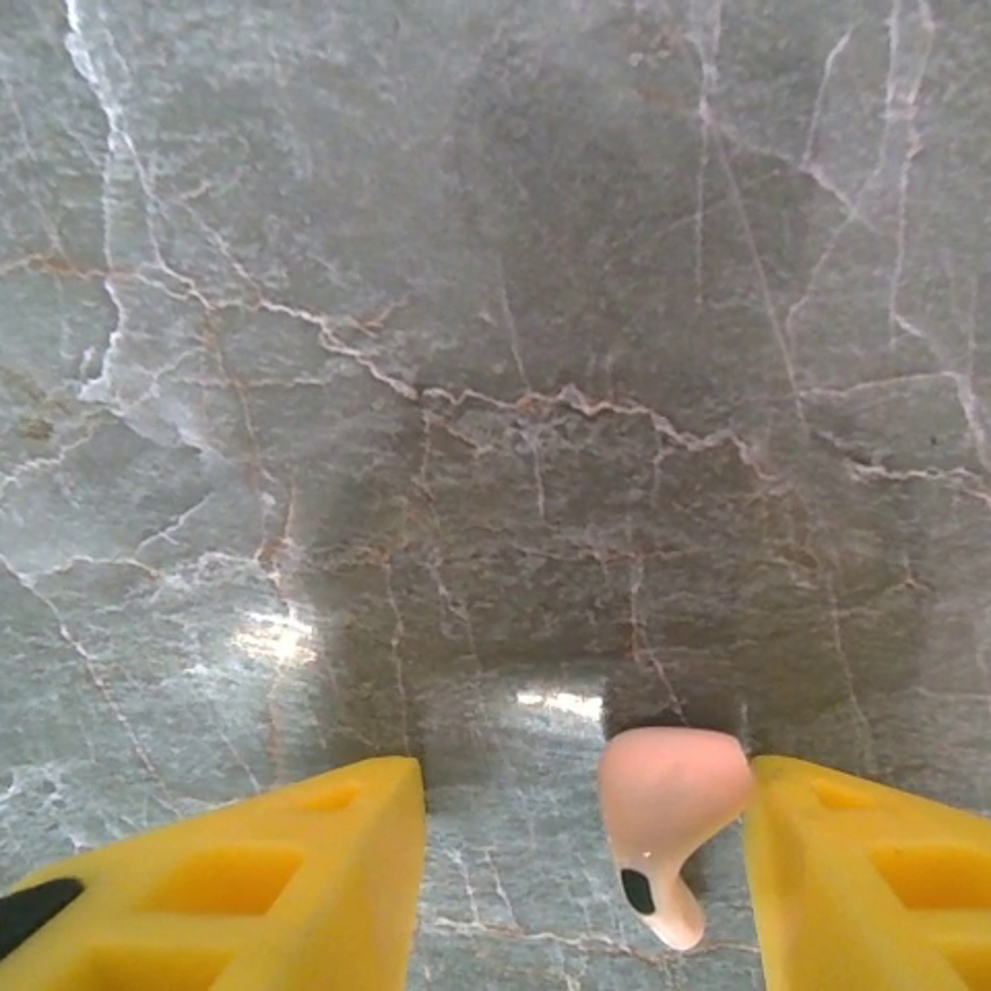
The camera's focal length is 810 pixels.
Prompt: Is the peach earbud higher or lower than the gripper's aim point in the wrist camera, and by what distance? (Unit: millimeters)
Response: up: 8

Prompt: Give me the side offset to the peach earbud, measured from the fingertips. (Unit: millimeters)
Response: right: 10

Prompt: Please report the distance between the lens and the peach earbud. (Unit: millimeters) Number only.
Response: 84

